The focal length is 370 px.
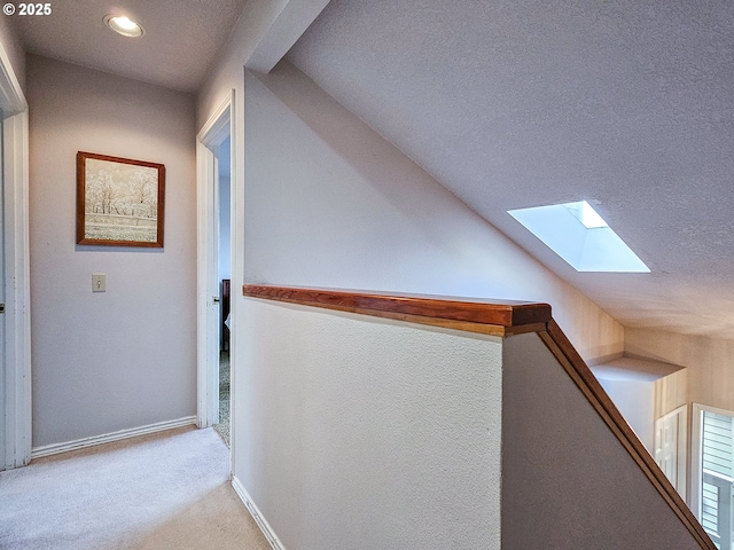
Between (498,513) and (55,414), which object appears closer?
(498,513)

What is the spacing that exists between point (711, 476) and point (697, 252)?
284 cm

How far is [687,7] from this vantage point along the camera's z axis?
1.10 m

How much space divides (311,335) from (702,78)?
5.08 ft

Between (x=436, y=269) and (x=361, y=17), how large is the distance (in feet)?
4.74

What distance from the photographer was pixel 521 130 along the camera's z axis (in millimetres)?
1757

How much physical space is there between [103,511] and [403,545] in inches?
61.4

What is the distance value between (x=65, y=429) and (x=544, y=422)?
8.60 ft

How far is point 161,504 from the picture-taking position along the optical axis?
1.70 m

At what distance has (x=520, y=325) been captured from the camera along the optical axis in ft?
1.99

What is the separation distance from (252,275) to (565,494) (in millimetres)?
1425

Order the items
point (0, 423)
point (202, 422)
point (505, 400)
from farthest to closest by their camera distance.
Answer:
point (202, 422), point (0, 423), point (505, 400)

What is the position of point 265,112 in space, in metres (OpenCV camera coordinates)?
(-0.49, -0.78, 1.78)

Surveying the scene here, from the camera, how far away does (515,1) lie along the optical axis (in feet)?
4.21

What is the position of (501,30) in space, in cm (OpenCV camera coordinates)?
(50, -91, 139)

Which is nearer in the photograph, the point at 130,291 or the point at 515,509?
the point at 515,509

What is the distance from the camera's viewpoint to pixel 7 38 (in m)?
1.64

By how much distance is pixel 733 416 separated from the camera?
10.1 ft

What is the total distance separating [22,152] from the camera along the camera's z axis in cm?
192

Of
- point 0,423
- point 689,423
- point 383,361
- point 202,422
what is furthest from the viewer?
point 689,423

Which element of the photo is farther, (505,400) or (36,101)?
(36,101)

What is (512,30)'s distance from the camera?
1.38 m

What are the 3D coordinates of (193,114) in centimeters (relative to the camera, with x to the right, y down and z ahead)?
(-117, -108, 250)
